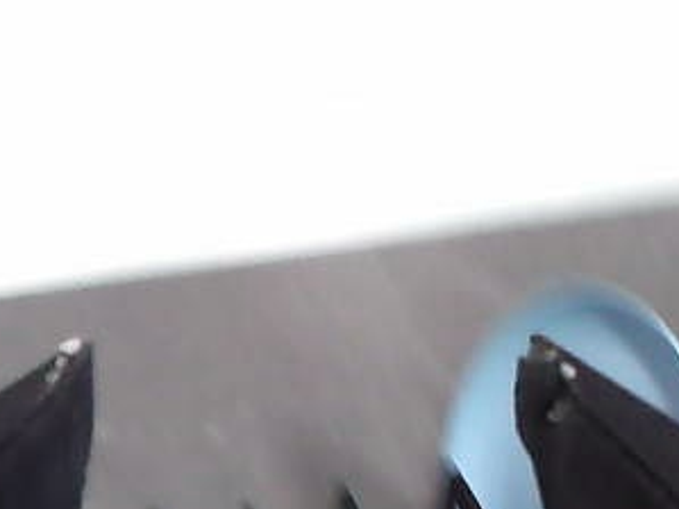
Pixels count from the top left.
### If I'm looking through this camera, how far away is pixel (82,251)? Use a full sentence.
From the lens, pixel (82,251) is about 883 mm away.

### How much more remote from the camera is pixel (244,207) than pixel (514,344)? Use a full sentence.
The depth gap between pixel (514,344) and the farther pixel (244,207) is 297 mm.

### What's the distance from my viewpoint to pixel (173,105)? Use a full sentence.
The camera's distance to pixel (173,105) comes out to 844 mm.

### Say the depth of pixel (437,67). Use a full sentence.
The distance from the camera to pixel (437,67) is 900 mm.

